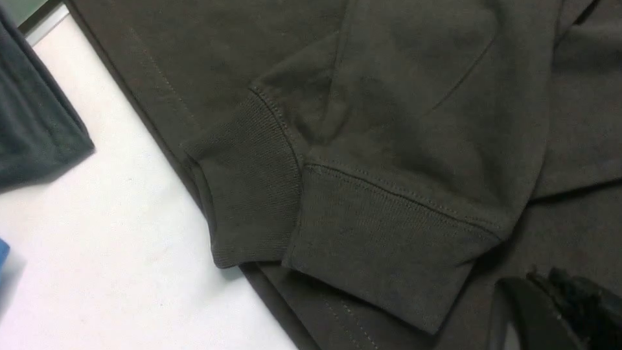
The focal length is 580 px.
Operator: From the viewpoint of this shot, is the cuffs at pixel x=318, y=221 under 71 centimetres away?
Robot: yes
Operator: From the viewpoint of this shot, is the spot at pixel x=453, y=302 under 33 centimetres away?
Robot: yes
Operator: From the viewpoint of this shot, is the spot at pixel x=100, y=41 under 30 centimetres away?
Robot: no
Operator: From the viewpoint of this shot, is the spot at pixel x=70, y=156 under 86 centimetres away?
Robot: yes
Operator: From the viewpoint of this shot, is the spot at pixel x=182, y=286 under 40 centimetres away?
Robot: yes
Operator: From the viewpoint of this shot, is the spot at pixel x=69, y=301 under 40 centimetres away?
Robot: yes
